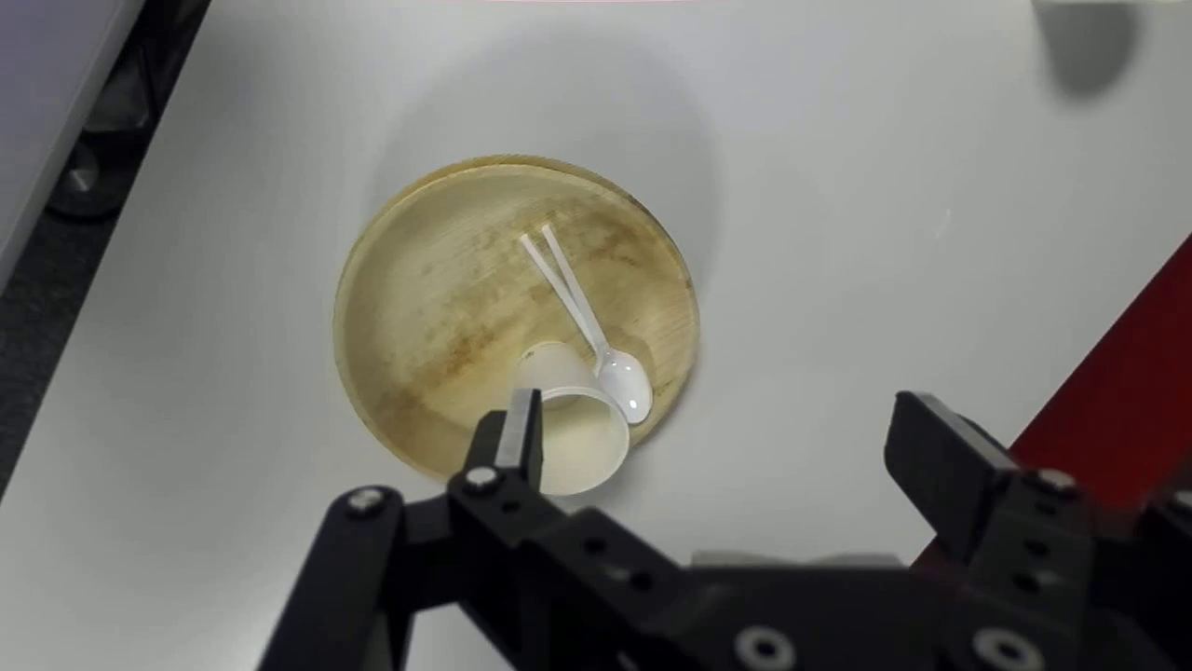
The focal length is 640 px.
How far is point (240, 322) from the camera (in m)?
0.46
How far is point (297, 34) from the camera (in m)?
0.40
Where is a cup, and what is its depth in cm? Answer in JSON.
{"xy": [585, 427], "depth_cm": 45.9}
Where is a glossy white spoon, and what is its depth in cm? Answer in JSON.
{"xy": [622, 378], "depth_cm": 47.2}
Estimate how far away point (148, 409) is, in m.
0.47
